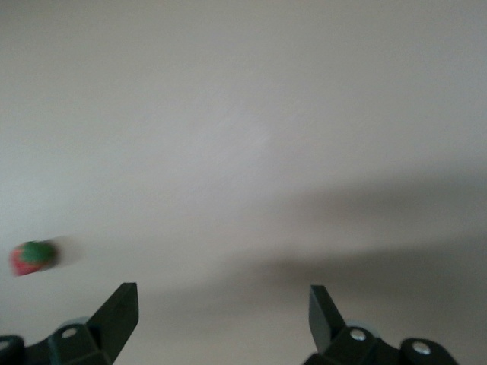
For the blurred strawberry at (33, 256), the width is 0.032 meters.
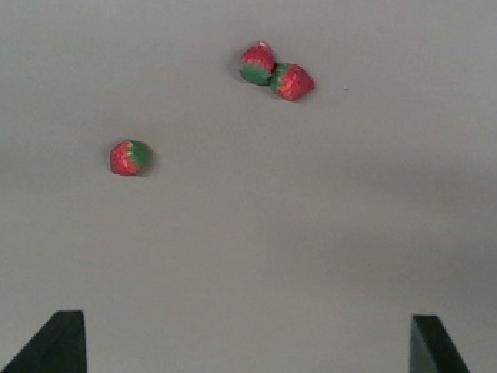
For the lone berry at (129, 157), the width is 0.036 meters.
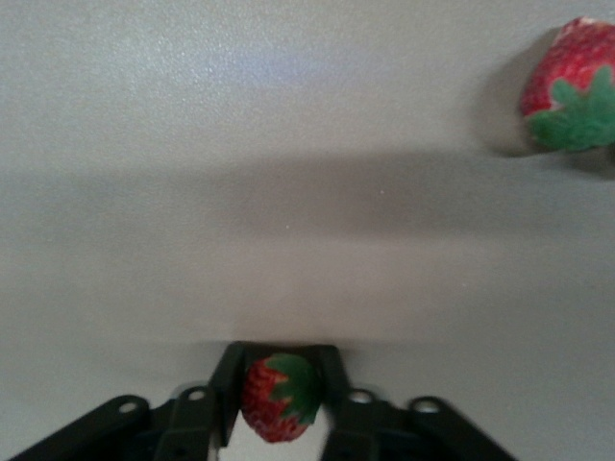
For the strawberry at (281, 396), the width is 0.029 meters.
